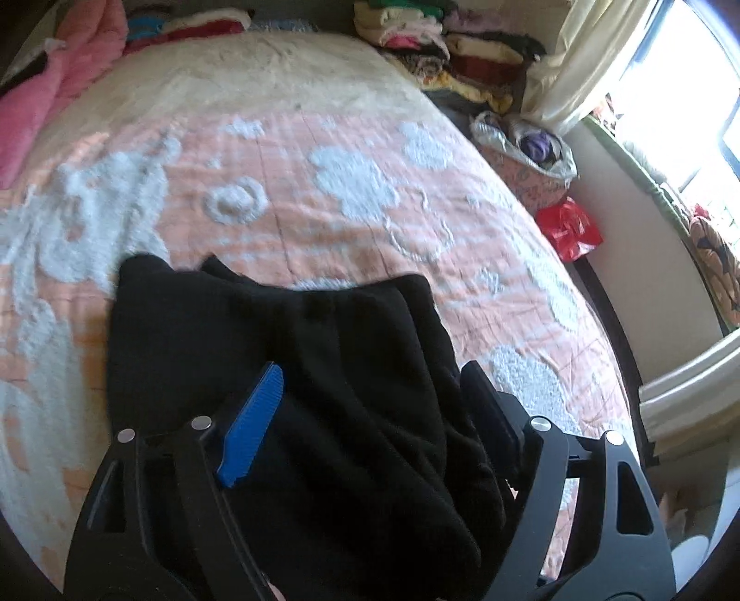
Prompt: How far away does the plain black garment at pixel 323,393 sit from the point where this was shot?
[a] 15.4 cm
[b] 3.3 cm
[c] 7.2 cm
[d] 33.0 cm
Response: a

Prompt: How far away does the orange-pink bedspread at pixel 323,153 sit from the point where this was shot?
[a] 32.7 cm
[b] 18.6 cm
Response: a

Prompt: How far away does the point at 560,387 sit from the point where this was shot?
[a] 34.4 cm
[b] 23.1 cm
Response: b

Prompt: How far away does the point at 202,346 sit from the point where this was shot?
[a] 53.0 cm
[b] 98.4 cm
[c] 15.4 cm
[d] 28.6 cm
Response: c

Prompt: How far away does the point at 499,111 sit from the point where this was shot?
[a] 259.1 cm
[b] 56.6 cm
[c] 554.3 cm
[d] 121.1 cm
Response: d

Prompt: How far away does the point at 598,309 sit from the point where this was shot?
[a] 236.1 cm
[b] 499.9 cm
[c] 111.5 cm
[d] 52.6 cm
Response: c

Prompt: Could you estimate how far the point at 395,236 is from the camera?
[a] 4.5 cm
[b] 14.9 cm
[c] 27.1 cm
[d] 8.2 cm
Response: c

